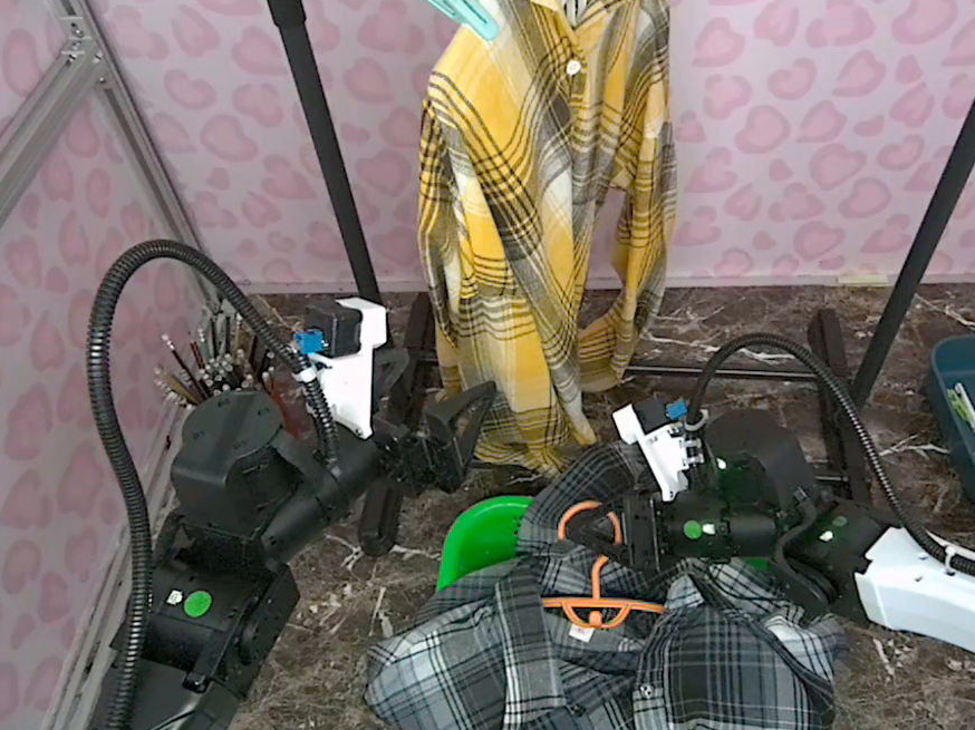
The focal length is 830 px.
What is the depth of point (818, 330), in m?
1.15
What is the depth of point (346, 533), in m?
0.98
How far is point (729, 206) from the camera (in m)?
1.18
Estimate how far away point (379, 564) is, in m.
0.96
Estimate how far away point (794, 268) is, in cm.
126.7
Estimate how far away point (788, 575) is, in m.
0.62
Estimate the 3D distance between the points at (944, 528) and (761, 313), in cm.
38.6
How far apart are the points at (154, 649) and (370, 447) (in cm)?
18.1
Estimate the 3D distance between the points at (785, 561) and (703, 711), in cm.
18.3
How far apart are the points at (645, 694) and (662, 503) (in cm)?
17.4
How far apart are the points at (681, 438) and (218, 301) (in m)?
0.83
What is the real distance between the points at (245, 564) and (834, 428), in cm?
74.3
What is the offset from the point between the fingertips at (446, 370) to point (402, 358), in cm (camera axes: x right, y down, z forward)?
-4.0, -1.0, 2.1
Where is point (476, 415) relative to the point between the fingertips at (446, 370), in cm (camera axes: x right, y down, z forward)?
2.9, 3.3, -4.0
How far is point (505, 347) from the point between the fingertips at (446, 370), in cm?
7.1
